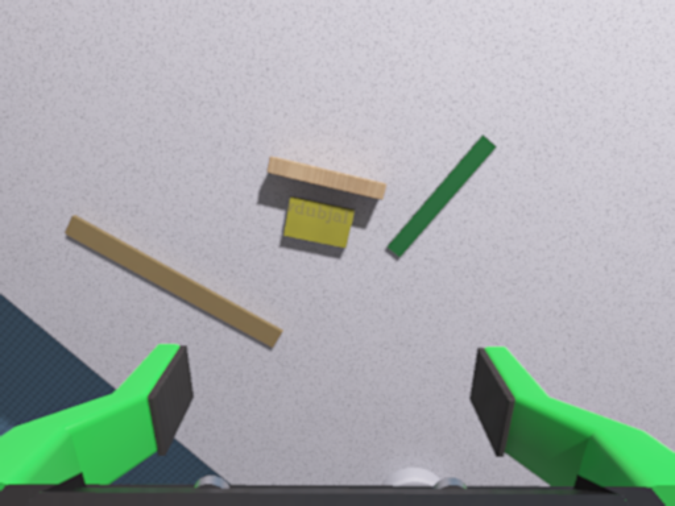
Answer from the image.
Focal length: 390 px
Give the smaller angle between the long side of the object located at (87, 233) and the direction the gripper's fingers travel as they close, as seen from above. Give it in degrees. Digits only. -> 30
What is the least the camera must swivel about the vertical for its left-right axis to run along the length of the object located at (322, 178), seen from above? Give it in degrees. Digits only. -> 13
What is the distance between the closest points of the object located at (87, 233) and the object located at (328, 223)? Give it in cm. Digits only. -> 10.4
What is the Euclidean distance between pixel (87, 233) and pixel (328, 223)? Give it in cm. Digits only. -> 27.5
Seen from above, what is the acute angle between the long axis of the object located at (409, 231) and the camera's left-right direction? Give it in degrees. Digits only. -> 51
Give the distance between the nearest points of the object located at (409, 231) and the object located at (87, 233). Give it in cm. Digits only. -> 15.9
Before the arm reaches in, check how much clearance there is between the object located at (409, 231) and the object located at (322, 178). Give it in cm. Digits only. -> 4.1
